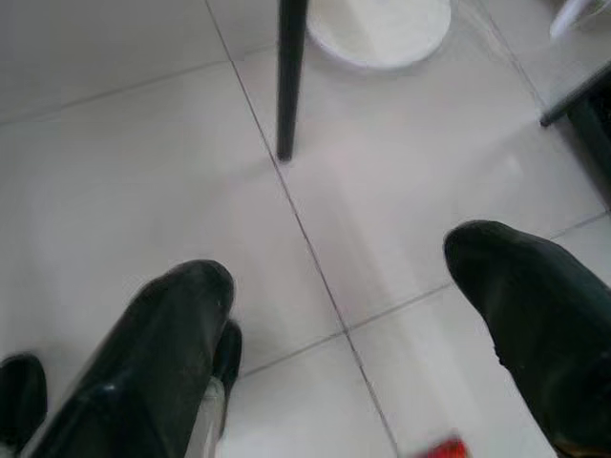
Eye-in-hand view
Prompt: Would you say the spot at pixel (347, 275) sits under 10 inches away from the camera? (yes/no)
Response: No

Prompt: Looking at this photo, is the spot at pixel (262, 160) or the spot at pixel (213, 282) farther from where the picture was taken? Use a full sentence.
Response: Of the pair the spot at pixel (262, 160) and the spot at pixel (213, 282), the one farther out is the spot at pixel (262, 160).

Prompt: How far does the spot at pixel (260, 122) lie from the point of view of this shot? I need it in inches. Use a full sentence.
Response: The spot at pixel (260, 122) lies at roughly 29.7 inches from the camera.

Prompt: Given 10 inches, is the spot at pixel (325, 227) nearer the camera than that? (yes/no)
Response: No

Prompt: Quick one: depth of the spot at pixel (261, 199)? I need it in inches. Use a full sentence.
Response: From the look of it, the spot at pixel (261, 199) is 27.8 inches from the camera.

